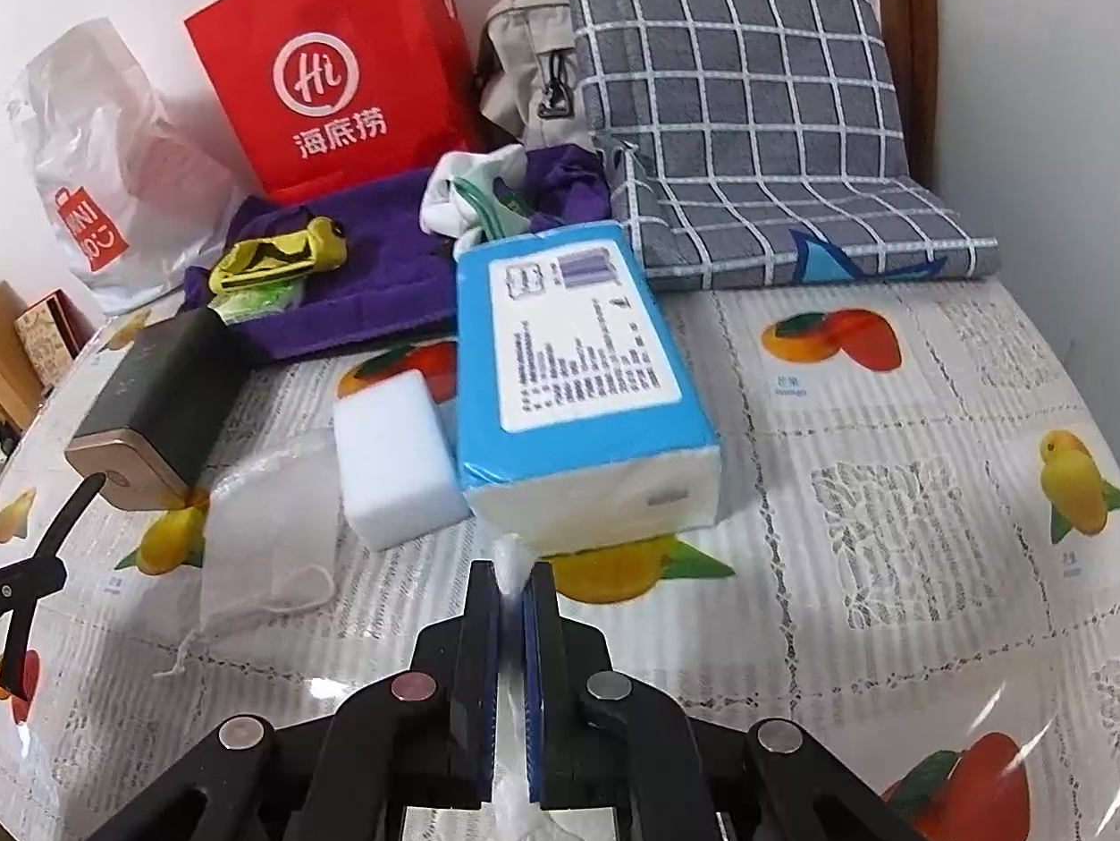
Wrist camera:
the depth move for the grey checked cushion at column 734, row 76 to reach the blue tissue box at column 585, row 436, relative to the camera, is closer
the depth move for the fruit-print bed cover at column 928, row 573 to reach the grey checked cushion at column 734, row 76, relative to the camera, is farther
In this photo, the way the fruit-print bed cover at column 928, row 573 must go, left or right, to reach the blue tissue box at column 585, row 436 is left.
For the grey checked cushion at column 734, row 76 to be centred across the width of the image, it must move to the left.
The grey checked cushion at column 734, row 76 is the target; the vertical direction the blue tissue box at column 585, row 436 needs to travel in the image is up.
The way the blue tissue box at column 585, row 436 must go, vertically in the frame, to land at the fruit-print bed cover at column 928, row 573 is down.
